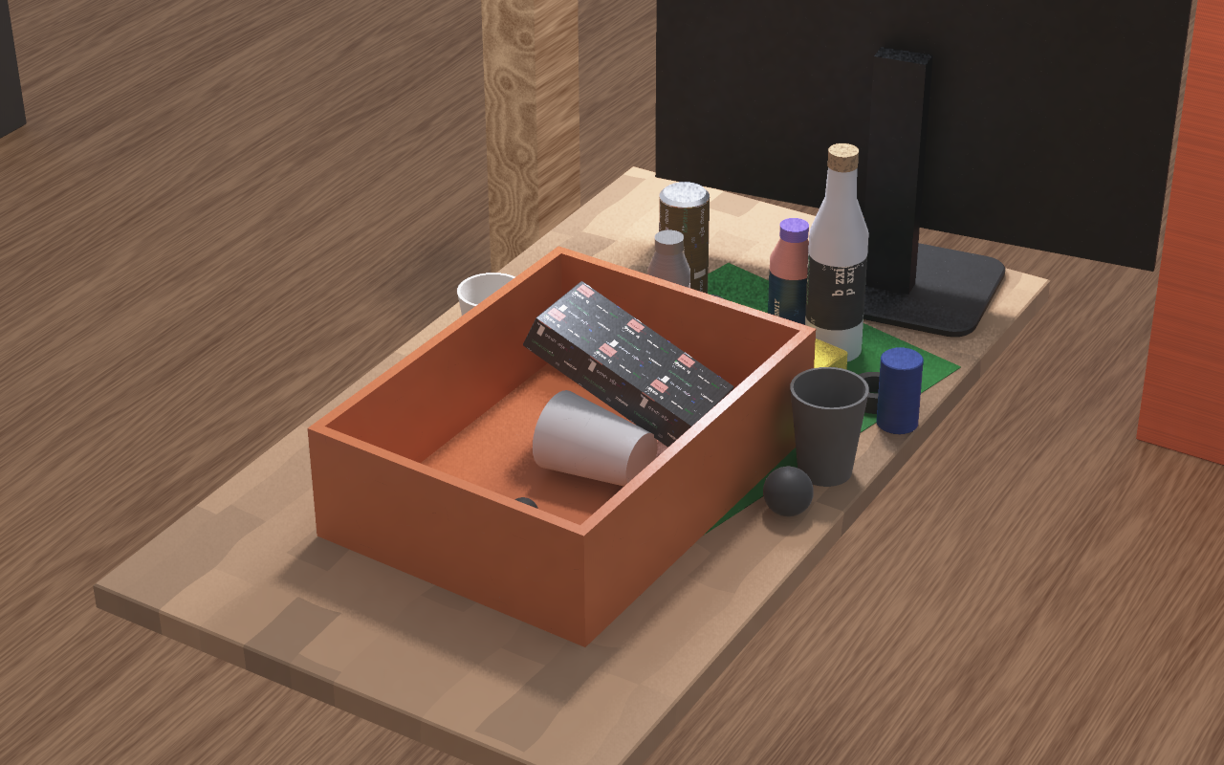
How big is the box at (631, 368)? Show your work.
Real size ≈ 18.0 cm
Endpoints: (547, 309), (701, 417)
Apparent size = √((701 − 547)² + (417 − 309)²) = 188 px
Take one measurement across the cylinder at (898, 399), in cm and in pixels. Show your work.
Real size ≈ 8.6 cm
Endpoints: (896, 433), (902, 348)
Apparent size = √((902 − 896)² + (433 − 348)²) = 85 px
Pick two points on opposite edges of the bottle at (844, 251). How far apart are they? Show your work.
Real size ≈ 5.8 cm
Endpoints: (809, 250), (866, 253)
Apparent size = √((866 − 809)² + (253 − 250)²) = 57 px
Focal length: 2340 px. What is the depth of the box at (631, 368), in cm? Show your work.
Distance = focal length × real size ÷ apparent size = 2340 × 18.0 ÷ 188 = 224.0 cm
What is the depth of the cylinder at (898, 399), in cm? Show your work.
Distance = focal length × real size ÷ apparent size = 2340 × 8.6 ÷ 85 = 236.8 cm
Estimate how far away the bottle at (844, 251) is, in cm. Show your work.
Distance = focal length × real size ÷ apparent size = 2340 × 5.8 ÷ 57 = 238.1 cm
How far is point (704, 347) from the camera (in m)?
2.322
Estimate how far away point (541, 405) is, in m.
2.348
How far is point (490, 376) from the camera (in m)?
2.325
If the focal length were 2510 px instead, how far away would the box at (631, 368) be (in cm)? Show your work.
Distance = focal length × real size ÷ apparent size = 2510 × 18.0 ÷ 188 = 240.3 cm
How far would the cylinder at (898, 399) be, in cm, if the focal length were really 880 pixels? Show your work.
Distance = focal length × real size ÷ apparent size = 880 × 8.6 ÷ 85 = 89.0 cm
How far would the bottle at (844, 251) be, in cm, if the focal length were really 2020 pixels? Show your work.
Distance = focal length × real size ÷ apparent size = 2020 × 5.8 ÷ 57 = 205.5 cm
